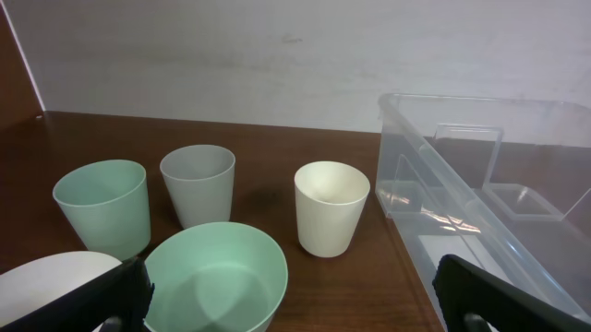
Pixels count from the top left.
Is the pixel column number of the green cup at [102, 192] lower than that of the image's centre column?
yes

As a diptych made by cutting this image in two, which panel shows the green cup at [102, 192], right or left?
left

